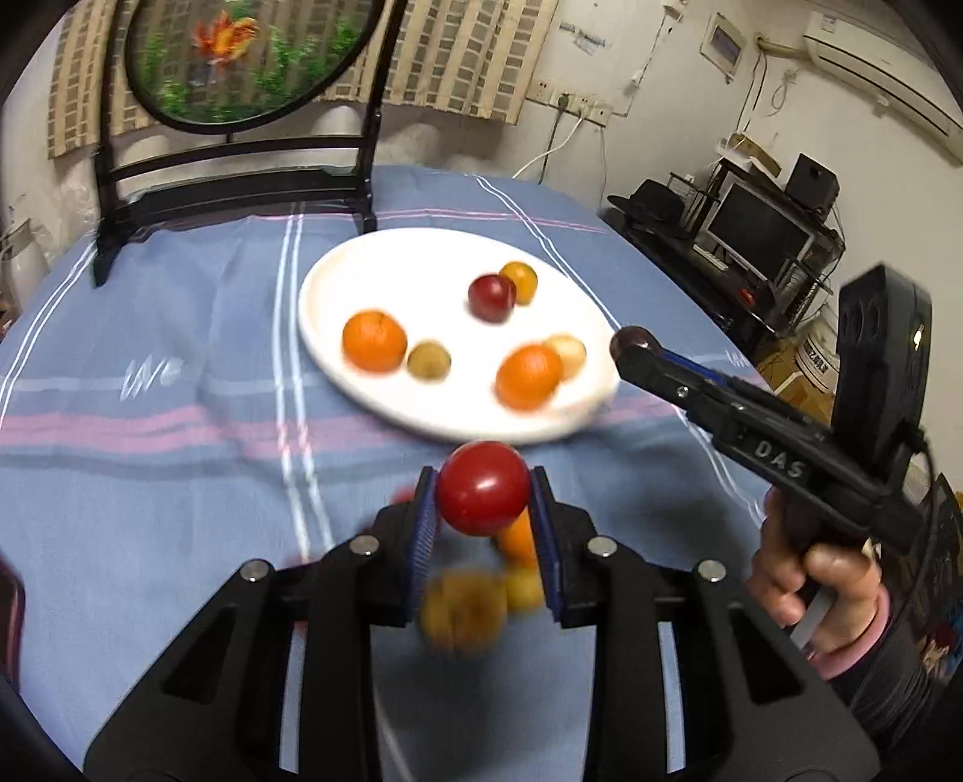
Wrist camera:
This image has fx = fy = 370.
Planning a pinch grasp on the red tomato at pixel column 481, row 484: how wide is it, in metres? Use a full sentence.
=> The real width of the red tomato at pixel column 481, row 484 is roughly 0.029 m.
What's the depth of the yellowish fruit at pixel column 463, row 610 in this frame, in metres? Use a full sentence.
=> In this image, the depth of the yellowish fruit at pixel column 463, row 610 is roughly 0.137 m.
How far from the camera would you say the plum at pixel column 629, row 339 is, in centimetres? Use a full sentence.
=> In this image, the depth of the plum at pixel column 629, row 339 is roughly 17.9 cm.
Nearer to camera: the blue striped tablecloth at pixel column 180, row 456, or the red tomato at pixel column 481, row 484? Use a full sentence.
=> Checking the blue striped tablecloth at pixel column 180, row 456 against the red tomato at pixel column 481, row 484, the one with less depth is the red tomato.
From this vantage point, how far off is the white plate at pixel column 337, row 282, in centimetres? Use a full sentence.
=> The camera sees the white plate at pixel column 337, row 282 at a depth of 28.1 cm.
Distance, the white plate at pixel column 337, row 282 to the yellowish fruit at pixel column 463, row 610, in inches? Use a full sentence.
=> The distance of the white plate at pixel column 337, row 282 from the yellowish fruit at pixel column 463, row 610 is about 10.0 in.
